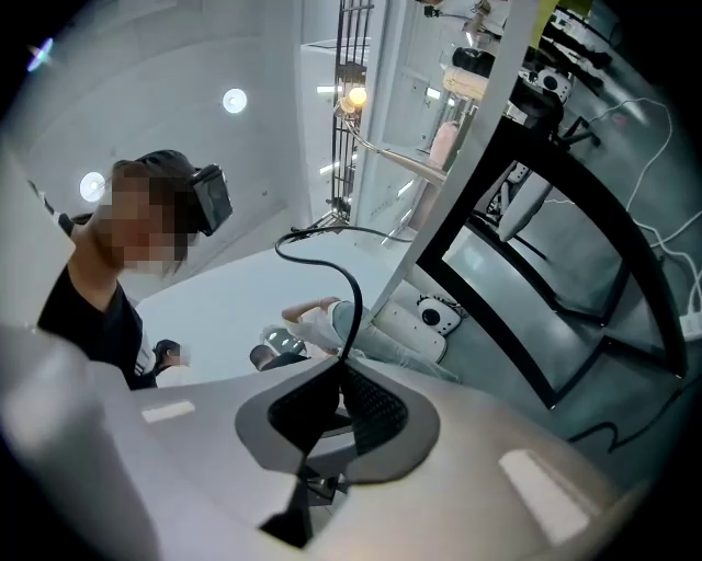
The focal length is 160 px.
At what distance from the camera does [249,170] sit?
4.023 m

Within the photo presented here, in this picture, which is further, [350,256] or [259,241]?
[259,241]

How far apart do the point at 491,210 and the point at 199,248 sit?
702.5 centimetres

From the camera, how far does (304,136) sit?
3803 mm

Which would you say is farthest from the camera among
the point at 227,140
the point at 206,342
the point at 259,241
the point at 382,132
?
the point at 259,241

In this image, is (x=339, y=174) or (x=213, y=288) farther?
(x=339, y=174)

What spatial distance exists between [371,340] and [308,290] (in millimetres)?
1325

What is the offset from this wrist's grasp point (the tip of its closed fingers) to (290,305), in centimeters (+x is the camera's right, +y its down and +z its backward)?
(-68.5, 32.5, -181.9)

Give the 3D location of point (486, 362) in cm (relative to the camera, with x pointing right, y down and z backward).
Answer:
(89.3, 56.7, -80.3)

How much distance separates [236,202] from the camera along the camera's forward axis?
435.4cm

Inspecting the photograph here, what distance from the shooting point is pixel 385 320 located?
134.0 cm

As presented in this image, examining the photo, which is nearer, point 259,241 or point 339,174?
point 339,174

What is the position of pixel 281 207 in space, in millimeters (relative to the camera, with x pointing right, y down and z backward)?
(-2466, -2488, -5723)

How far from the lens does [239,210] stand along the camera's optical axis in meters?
4.619

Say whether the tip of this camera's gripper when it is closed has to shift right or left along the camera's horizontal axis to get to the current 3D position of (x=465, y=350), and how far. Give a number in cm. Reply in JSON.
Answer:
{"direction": "right", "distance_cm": 92.3}

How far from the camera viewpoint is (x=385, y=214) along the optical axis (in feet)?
17.785

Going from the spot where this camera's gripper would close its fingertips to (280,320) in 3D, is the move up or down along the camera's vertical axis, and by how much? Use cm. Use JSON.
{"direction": "down", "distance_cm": 48.9}

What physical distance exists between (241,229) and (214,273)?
3800mm

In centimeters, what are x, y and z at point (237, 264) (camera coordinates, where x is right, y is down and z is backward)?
(-160.1, -13.6, -215.9)

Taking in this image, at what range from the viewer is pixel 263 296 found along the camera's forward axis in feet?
6.395

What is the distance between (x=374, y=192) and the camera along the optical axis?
156.28 inches

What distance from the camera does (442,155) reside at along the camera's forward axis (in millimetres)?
448

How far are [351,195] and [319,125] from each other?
2.525 metres

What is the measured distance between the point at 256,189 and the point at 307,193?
1706mm

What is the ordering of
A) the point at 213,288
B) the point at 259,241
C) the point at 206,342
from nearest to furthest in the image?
1. the point at 206,342
2. the point at 213,288
3. the point at 259,241

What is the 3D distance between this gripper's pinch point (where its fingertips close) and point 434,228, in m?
0.128

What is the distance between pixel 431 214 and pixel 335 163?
15.703ft
